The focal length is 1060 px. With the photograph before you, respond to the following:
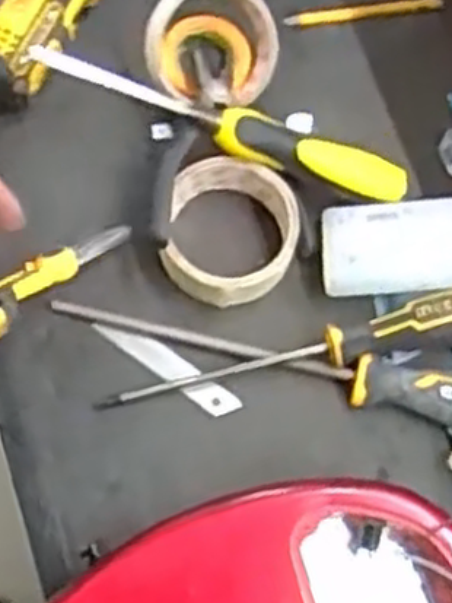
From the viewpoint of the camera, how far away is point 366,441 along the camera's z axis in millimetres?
666

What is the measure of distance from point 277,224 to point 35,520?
24.7cm

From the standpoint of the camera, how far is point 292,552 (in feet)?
1.897

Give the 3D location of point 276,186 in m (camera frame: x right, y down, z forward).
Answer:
(0.032, -0.074, 0.684)

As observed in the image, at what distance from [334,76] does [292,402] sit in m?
0.263

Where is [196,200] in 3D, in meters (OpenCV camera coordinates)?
(-0.020, -0.067, 0.707)

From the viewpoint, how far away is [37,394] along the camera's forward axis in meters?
0.667

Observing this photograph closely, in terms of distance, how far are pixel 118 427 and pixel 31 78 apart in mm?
232

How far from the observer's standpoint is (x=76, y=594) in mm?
564

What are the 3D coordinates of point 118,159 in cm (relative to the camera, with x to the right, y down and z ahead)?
(-7.2, -9.5, 71.5)

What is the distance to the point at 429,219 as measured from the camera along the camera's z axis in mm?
674

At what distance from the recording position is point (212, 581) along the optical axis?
0.565 meters

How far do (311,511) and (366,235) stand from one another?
18.6 cm

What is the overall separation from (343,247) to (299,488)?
16.4cm

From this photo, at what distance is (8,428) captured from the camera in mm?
668

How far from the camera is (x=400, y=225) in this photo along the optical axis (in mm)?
678

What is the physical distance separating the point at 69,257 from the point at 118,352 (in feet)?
0.224

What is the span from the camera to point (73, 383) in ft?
2.189
